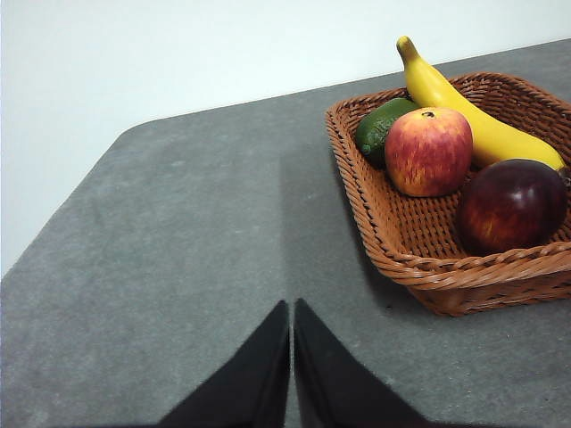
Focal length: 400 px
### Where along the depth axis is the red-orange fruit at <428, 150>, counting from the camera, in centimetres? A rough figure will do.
31 centimetres

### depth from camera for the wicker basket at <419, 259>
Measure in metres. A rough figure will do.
0.21 metres

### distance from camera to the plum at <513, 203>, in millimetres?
236 millimetres

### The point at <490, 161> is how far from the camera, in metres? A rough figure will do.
0.34 metres

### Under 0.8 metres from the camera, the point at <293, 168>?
yes

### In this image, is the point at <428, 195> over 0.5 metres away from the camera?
no

